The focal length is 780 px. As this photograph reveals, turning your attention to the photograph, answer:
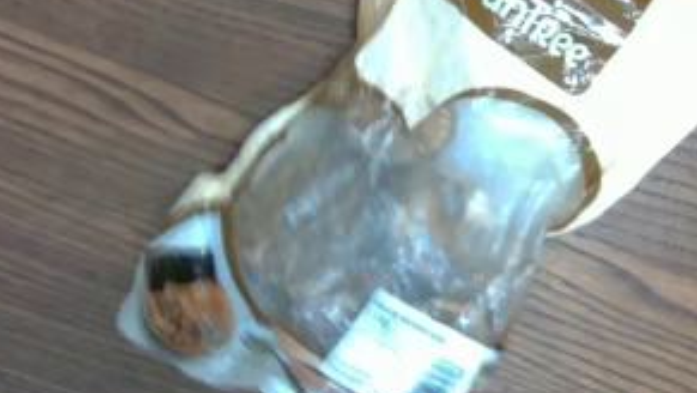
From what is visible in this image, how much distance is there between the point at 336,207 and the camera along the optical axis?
0.293m

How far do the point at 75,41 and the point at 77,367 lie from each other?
4.76 inches

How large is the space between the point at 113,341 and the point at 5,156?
0.078m

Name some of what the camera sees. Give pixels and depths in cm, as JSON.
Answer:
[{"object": "pouch", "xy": [458, 147], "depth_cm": 28.6}]

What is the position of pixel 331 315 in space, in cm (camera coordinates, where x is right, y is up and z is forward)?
(-0.5, -4.3, 29.5)

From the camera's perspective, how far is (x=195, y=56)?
0.311 metres

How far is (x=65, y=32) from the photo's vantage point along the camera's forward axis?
0.311m

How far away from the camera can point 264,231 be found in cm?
29.9

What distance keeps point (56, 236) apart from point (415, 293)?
5.28 inches

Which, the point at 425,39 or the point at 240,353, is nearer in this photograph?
the point at 425,39

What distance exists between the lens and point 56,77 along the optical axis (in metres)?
0.312

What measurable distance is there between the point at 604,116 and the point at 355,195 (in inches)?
3.88

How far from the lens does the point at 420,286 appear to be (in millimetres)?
293

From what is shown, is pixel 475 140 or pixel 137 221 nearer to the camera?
pixel 475 140

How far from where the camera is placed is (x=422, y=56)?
286 millimetres

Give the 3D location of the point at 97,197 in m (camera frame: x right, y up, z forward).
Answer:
(-0.091, 0.000, 0.314)

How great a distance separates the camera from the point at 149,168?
31.3cm
